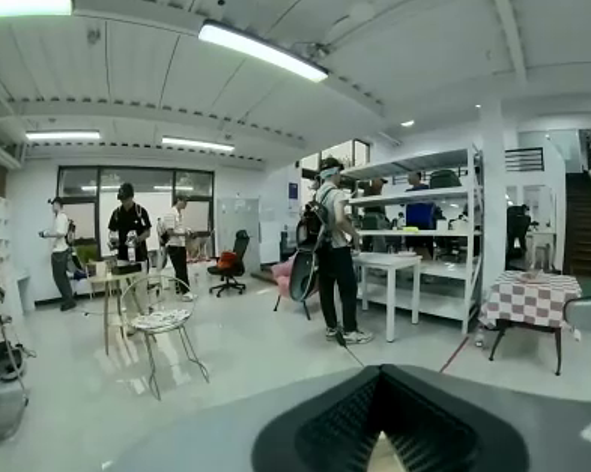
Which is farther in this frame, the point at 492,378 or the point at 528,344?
the point at 528,344

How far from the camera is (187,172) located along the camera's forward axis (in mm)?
4983

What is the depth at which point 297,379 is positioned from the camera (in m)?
1.466

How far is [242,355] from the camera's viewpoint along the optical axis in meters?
1.879

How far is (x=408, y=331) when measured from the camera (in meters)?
1.889

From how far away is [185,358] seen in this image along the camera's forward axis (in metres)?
1.873

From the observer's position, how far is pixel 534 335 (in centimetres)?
120.1

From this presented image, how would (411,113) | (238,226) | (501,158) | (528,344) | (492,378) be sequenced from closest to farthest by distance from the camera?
(492,378) → (528,344) → (501,158) → (411,113) → (238,226)

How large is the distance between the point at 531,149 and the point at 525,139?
49.5 cm

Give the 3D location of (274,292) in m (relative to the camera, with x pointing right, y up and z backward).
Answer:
(-0.368, -0.923, -3.803)

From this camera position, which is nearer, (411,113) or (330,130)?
(411,113)

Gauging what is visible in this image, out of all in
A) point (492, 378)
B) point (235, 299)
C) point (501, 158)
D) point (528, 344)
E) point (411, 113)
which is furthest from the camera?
point (235, 299)

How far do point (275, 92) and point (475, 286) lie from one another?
3480 millimetres

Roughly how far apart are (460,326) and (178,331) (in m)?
3.043

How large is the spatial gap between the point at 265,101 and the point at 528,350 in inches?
164.65

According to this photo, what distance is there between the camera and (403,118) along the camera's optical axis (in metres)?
2.713

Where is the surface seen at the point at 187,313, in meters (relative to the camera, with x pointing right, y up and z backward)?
(-0.794, -0.529, -1.606)

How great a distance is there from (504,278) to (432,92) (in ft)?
8.170

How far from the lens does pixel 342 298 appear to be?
1926 mm

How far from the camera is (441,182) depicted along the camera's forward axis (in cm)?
199.2

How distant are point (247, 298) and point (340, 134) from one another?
122.36 inches

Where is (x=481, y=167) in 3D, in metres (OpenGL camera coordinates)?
(2.018, 0.843, -1.938)

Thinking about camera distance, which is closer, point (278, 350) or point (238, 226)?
point (278, 350)
